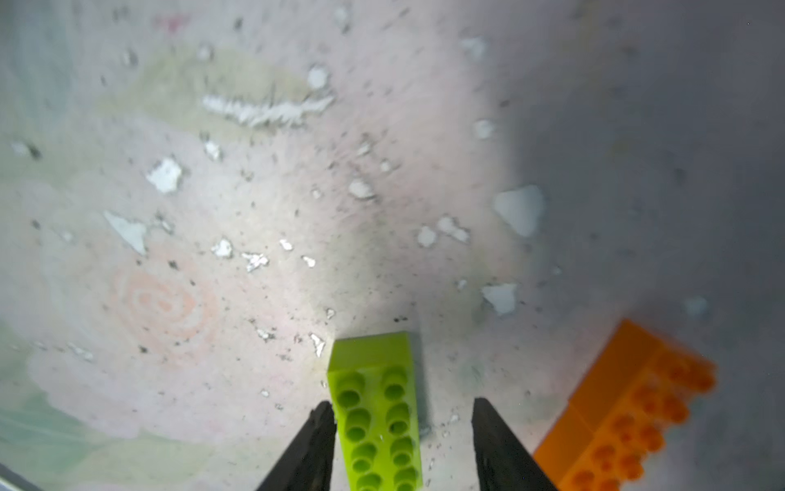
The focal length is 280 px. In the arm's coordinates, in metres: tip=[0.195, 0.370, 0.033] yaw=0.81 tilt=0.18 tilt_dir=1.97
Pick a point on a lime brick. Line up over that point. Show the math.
Lime brick: pixel (378, 408)
Where the gripper would land: (397, 404)
Gap right in the image ~ -0.007 m
Gap up in the image ~ -0.003 m
Image right, in the arm's axes = (cos(yaw), sin(yaw)) = (cos(0.81), sin(0.81)) = (0.689, 0.724)
Image up, in the arm's axes = (-sin(yaw), cos(yaw)) = (-0.724, 0.689)
Move = gap right * image right + gap up * image up = -0.007 * (0.689, 0.724) + (-0.003) * (-0.724, 0.689) = (-0.003, -0.007) m
Target = tip + move = (0.195, 0.370) + (-0.003, -0.007) = (0.192, 0.363) m
Distance to move = sqrt((-0.003)**2 + (-0.007)**2) = 0.008 m
Lined up before the move (within 0.02 m)? 0.008 < 0.02, so yes
